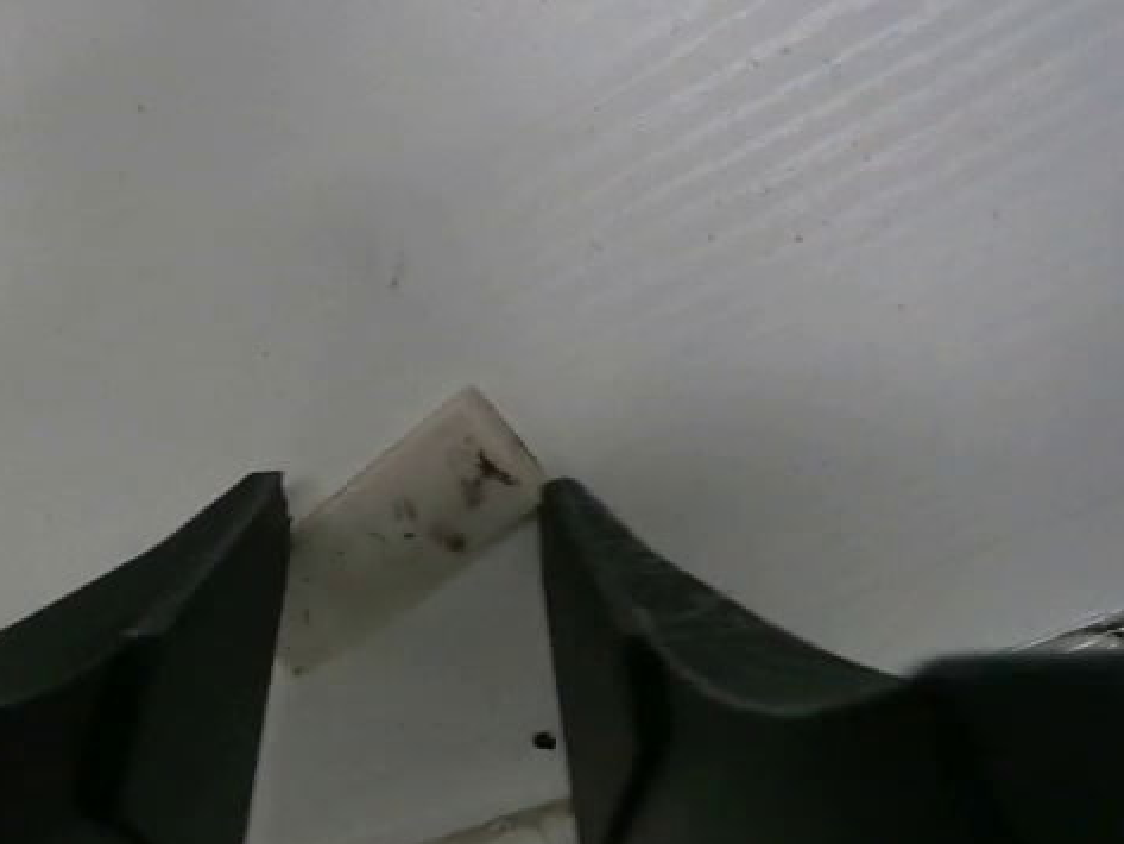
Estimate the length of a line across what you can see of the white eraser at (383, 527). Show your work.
True span ~ 2.3 cm
Edge pixels: (350, 486), (434, 590)
Span in pixels = sqrt((434 - 350)**2 + (590 - 486)**2) = 134 px
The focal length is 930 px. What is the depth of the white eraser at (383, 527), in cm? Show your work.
Depth = focal length * true span / span in pixels = 930 * 2.3 / 134 = 16.0 cm
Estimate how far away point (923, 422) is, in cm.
13.9
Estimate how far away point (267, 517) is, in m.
0.133
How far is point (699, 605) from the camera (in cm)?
9.1
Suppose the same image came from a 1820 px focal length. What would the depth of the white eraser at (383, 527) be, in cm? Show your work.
Depth = focal length * true span / span in pixels = 1820 * 2.3 / 134 = 31.2 cm
